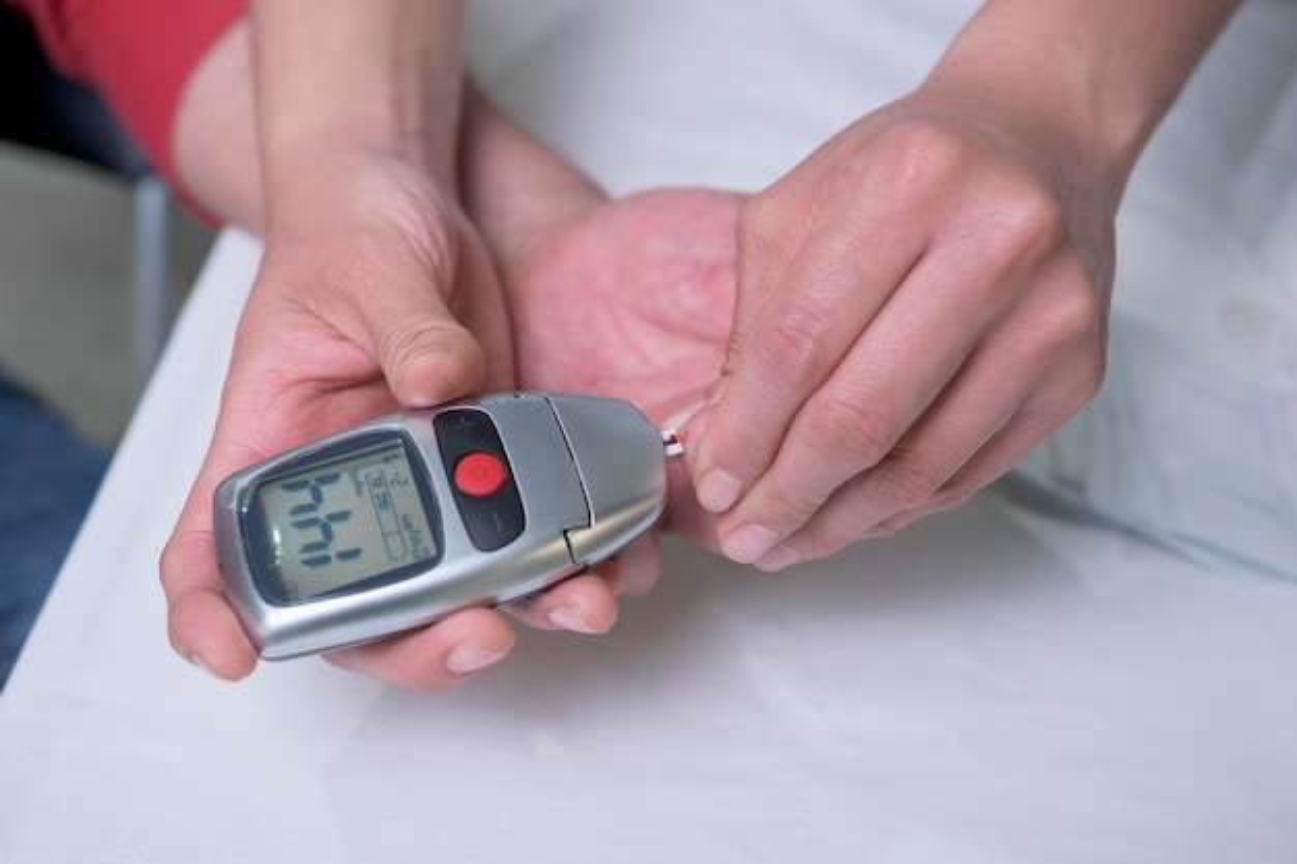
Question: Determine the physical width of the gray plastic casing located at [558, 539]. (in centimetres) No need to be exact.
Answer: 4

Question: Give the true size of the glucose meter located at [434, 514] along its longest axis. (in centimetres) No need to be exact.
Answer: 10

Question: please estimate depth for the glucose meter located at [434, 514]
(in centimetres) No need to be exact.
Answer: 45

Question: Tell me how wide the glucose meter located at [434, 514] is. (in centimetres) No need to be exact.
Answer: 4

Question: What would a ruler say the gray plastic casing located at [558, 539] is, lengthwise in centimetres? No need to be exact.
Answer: 10

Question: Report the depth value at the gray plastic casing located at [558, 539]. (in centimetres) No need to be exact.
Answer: 45

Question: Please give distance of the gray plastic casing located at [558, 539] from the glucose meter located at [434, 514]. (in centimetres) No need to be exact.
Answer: 3

